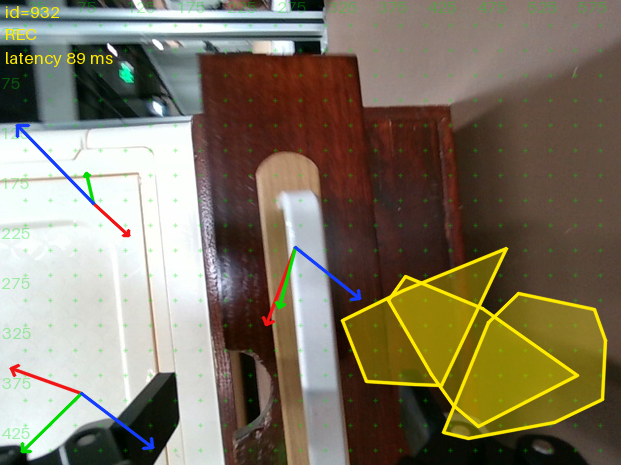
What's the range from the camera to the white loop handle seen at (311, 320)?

~0.146 metres

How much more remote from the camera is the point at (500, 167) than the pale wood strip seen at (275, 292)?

~0.072 metres

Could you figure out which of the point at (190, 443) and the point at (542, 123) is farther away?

the point at (190, 443)

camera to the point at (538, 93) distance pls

~0.203 metres

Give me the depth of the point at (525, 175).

~0.219 metres

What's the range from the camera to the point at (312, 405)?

~0.144 metres

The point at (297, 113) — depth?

~0.178 metres

